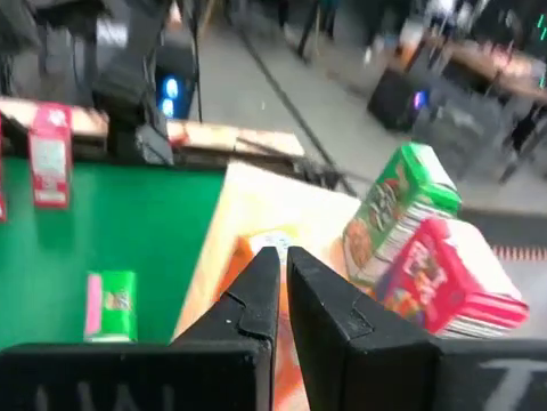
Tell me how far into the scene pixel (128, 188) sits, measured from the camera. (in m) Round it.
Approximately 0.58 m.
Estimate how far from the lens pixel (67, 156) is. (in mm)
Close to 463 mm.
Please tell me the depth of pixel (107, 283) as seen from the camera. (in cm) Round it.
I'd say 30 cm.
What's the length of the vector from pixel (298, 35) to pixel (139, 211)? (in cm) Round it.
The distance is about 461 cm.
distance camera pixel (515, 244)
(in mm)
Estimated at 2576 mm.
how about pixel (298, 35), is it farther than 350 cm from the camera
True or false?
True.
